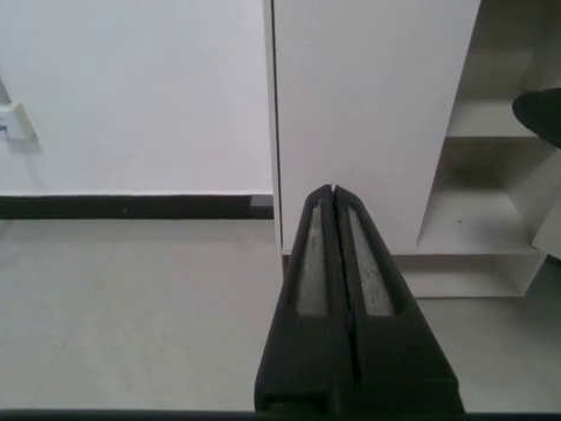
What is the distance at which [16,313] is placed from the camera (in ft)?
2.301

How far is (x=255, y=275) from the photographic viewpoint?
74.8 centimetres

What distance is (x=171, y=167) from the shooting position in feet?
2.594

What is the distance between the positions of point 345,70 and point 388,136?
0.104 meters

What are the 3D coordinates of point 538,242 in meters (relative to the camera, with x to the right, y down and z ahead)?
(0.418, 0.052, 0.593)

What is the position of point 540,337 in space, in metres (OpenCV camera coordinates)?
(0.459, 0.224, 0.642)

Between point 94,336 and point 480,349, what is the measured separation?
662mm

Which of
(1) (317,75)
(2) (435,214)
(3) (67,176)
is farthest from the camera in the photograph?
(3) (67,176)

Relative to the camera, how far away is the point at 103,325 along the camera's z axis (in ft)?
2.227

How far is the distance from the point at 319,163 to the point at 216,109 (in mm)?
291

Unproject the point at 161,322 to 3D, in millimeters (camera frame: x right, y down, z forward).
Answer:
(-209, 197, 680)

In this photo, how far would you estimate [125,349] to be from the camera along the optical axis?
64.4cm

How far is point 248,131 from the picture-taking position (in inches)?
29.05

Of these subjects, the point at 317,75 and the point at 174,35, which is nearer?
the point at 317,75

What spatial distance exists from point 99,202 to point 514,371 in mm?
852

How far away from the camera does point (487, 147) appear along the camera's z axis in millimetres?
727

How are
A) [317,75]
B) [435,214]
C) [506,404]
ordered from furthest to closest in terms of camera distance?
[435,214], [506,404], [317,75]

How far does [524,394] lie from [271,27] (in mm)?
641

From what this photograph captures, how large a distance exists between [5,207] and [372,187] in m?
0.788

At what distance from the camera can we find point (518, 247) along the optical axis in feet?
2.008

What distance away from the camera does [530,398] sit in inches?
22.18

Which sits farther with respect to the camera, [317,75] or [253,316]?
[253,316]

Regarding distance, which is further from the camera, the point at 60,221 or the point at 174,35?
the point at 60,221
